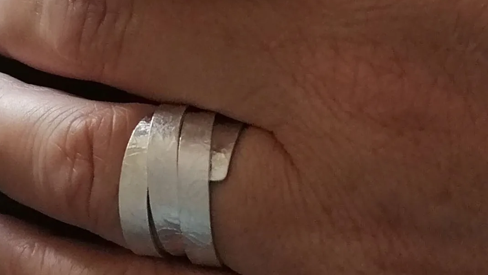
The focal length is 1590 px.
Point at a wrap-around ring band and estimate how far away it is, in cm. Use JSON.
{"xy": [174, 182], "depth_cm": 20.9}
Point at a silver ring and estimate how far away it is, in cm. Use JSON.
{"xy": [196, 188], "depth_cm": 20.8}
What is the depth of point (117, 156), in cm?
21.5
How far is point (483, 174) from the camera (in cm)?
20.1
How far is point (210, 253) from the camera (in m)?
0.211
